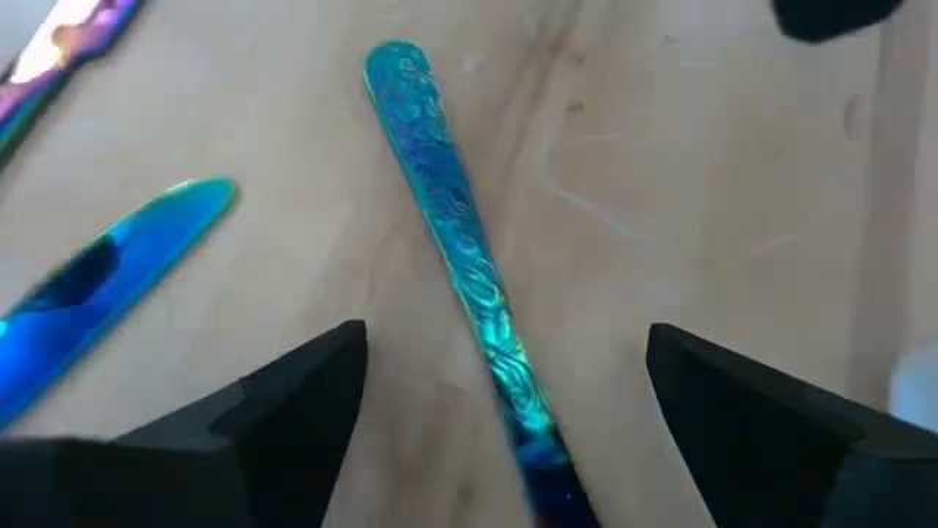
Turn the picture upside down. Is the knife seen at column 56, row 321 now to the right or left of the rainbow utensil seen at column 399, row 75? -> right
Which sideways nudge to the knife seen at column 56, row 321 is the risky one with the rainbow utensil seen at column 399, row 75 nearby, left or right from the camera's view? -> right
